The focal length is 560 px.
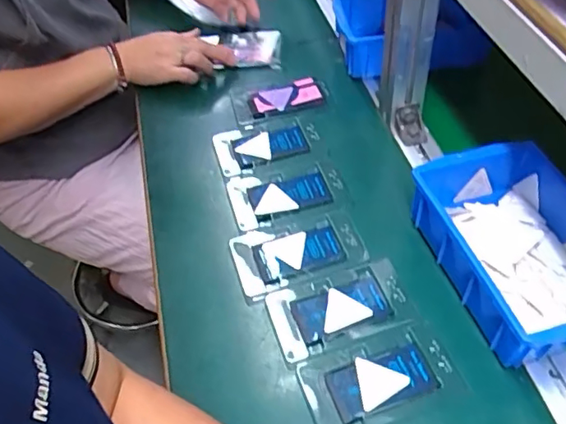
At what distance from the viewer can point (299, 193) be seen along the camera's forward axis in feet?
1.999

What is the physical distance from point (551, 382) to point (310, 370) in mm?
202

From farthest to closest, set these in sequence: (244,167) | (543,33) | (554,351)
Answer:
(244,167) > (554,351) > (543,33)

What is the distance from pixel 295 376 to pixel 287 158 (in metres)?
0.265

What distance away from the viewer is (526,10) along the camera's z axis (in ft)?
1.412

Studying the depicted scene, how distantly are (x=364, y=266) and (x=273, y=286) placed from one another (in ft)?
0.297

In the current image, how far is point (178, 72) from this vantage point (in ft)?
2.415

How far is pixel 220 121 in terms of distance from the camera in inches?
28.05

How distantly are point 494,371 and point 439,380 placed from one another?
4.9cm

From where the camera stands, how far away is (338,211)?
0.588 metres

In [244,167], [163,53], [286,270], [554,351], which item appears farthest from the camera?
[163,53]

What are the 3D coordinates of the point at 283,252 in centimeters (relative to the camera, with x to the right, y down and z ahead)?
(0.1, 4.1, 56.0)

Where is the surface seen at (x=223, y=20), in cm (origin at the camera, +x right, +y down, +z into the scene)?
(-9.3, -29.6, 85.7)

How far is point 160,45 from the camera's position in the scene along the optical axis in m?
0.734

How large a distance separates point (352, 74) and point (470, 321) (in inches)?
15.05

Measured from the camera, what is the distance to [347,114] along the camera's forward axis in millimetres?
695

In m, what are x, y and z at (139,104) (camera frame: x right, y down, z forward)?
(-0.193, -0.145, 0.745)

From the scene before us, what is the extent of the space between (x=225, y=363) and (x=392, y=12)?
417mm

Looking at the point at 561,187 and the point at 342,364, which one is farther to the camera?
the point at 561,187

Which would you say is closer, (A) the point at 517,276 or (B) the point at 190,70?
(A) the point at 517,276

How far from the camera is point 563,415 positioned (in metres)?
0.450

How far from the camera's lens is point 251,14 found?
0.832 m
